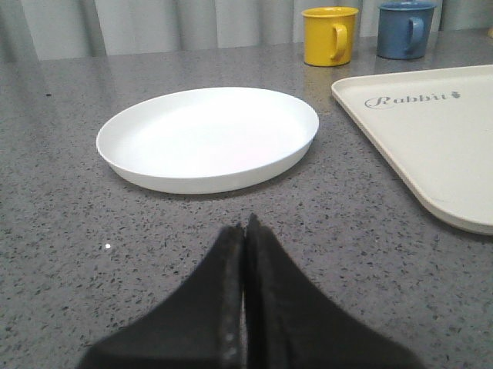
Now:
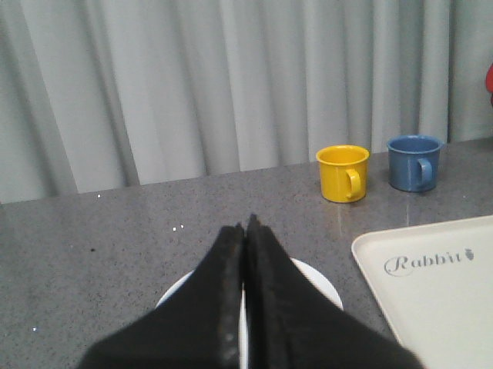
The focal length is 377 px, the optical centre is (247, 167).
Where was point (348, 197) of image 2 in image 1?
[331, 58]
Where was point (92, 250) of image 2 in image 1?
[48, 95]
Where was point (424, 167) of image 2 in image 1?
[415, 25]
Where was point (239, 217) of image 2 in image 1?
[213, 77]
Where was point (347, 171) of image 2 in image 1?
[334, 25]
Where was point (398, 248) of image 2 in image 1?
[381, 91]
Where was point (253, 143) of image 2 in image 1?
[234, 14]
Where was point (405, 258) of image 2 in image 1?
[387, 98]
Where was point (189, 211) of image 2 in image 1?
[159, 72]
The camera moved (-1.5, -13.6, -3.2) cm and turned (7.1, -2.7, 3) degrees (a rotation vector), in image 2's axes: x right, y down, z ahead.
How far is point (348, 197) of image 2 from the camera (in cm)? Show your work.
In image 1: (331, 58)
Lens distortion: small
Corrected for the turn = (331, 58) rotated by (-7.1, 2.7, -3) degrees = (343, 102)
Shift in y = 102 - 197 = -95 px
Pixels from centre = 102 - 167 = -65 px
Depth = (focal length * move down - pixels from centre * move ahead) / shift = (377 * (-13.6) - (-65) * (-3.2)) / (-95) = (-5127.2 - 208) / (-95) = -5335.2 / (-95) = 56.2 cm
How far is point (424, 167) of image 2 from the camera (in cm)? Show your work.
In image 1: (415, 25)
Lens distortion: small
Corrected for the turn = (415, 25) rotated by (-7.1, 2.7, -3) degrees = (423, 65)
Shift in y = 65 - 167 = -102 px
Pixels from centre = 65 - 167 = -102 px
Depth = (focal length * move down - pixels from centre * move ahead) / shift = (377 * (-13.6) - (-102) * (-3.2)) / (-102) = (-5127.2 - 326.4) / (-102) = -5453.6 / (-102) = 53.5 cm
